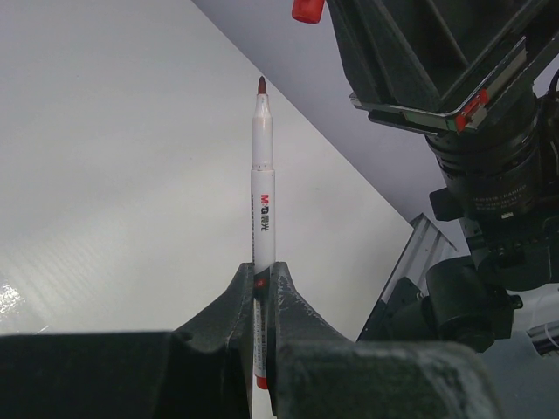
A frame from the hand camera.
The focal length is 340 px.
i need the depth for the point at column 19, row 328
A rough figure will do.
Around 239 mm

Of the point at column 444, row 154 and the point at column 178, row 308, which sits deeper in the scene?
The point at column 178, row 308

For this image, determine the depth of the point at column 526, row 192. A rough figure will do.
Around 213 mm

dist the point at column 526, row 192 to the point at column 303, row 113? A rough figure will do.
Around 531 mm

Distance from camera to the point at column 53, row 17: does it exceed 1000 mm?
No

Depth to the point at column 18, row 158, please. A rough figure will do.
Around 309 mm

